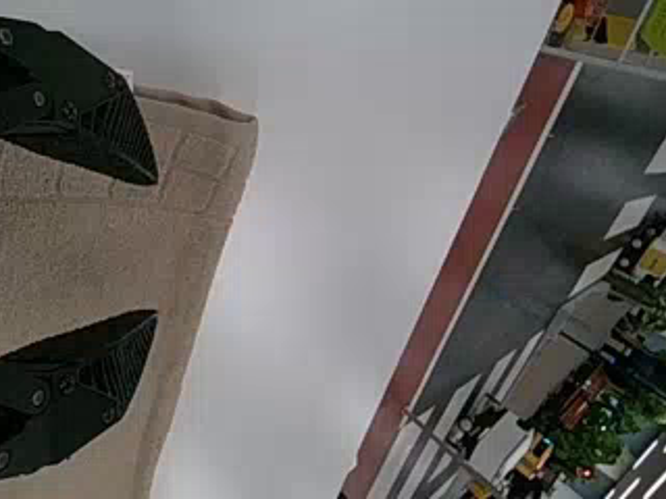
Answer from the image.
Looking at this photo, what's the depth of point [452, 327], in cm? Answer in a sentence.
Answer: From the lens, point [452, 327] is about 346.3 cm away.
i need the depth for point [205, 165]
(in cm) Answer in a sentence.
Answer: Point [205, 165] appears at a camera distance of 27.6 cm.
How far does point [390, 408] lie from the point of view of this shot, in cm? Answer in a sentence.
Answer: The range from the camera to point [390, 408] is 365.8 cm.
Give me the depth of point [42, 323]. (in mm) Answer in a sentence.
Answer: The range from the camera to point [42, 323] is 265 mm.
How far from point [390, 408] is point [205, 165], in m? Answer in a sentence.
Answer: The 3D distance between point [205, 165] and point [390, 408] comes to 3.676 m.
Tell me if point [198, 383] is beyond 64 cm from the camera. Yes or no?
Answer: no
